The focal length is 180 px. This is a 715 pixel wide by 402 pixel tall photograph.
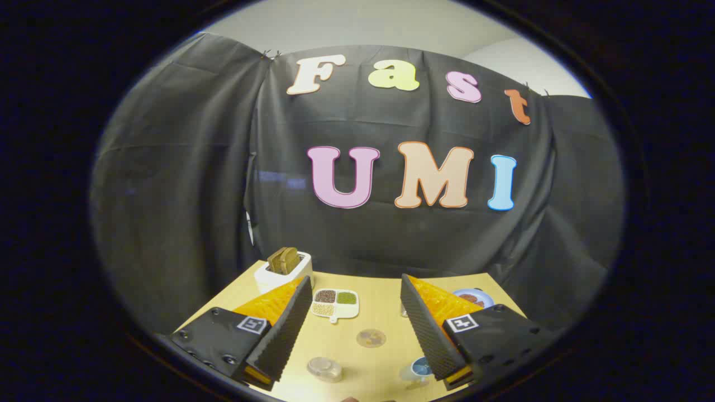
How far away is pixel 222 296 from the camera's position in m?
0.42

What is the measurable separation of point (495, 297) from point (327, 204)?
32.74 inches

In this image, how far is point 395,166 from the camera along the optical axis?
712 millimetres

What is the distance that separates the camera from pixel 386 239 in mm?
780

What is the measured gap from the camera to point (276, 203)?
0.78m

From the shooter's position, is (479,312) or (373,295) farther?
(373,295)

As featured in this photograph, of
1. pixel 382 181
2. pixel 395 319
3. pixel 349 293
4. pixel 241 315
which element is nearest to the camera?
pixel 241 315

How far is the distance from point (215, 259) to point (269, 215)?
37.5 cm

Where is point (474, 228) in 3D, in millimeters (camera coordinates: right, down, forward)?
(532, 108, 749)

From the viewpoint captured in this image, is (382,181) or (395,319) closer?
(395,319)

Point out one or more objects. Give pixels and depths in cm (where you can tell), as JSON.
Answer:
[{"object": "coaster", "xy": [371, 338], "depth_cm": 37.7}, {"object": "clear cup", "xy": [324, 368]}, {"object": "blue-capped bottle", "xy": [419, 369]}]

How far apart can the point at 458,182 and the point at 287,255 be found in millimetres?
733

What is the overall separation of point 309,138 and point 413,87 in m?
0.54

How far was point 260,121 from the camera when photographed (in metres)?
0.69

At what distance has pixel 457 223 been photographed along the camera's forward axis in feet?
2.46

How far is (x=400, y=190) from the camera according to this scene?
0.73 m

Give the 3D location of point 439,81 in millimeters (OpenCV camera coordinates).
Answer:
(365, -691, 604)

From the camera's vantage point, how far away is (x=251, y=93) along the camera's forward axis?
0.62 metres
